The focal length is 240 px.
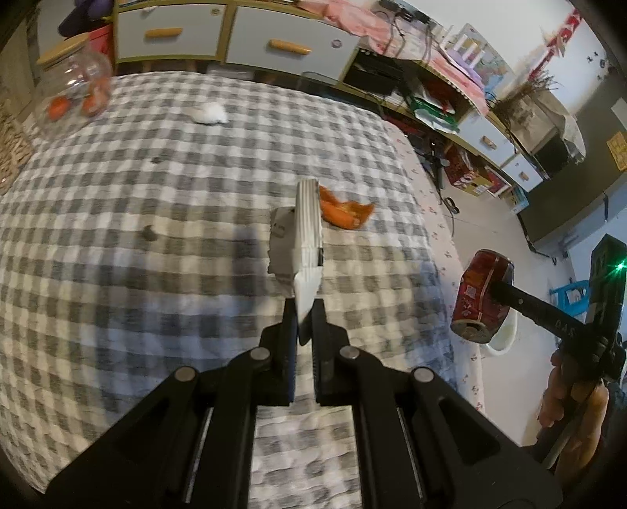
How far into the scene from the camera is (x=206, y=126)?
250 millimetres

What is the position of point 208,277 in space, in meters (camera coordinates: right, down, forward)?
(-0.077, 0.026, 0.184)

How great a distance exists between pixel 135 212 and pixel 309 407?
0.22 m

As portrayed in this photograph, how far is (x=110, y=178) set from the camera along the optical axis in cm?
18.0

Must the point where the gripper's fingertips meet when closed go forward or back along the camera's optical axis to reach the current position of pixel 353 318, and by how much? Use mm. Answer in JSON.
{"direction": "forward", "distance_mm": 78}

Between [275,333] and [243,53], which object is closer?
[275,333]

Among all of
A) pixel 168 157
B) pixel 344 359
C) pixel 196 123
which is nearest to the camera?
pixel 344 359

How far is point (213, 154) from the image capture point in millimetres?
236

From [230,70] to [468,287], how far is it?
0.82 meters

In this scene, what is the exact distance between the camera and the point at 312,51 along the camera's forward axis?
53.6 cm

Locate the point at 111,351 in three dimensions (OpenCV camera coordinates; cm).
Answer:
(-14.5, 8.0, 12.6)

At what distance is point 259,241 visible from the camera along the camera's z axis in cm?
21.2

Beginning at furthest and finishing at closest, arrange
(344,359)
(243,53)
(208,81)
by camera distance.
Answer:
(243,53), (208,81), (344,359)

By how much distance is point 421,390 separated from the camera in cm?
5.2

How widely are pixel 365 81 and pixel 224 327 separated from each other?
81.8cm

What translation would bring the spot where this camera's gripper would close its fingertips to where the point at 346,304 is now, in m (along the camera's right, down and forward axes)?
(0.039, 0.018, 0.082)

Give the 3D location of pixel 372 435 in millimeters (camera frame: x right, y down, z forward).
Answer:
(15, 42, 39)

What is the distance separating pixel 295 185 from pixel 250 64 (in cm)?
59.5

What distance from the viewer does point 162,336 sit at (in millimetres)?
150

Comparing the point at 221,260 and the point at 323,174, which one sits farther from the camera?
the point at 323,174

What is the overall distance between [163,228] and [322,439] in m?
0.23

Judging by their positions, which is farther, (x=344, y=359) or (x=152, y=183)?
(x=152, y=183)

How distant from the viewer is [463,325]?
0.18 metres

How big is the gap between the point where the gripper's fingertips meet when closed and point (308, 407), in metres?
0.10

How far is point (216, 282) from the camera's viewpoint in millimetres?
184

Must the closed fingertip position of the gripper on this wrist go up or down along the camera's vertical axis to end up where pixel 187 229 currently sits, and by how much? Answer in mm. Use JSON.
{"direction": "up", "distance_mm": 49}

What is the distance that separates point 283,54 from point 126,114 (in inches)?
21.10
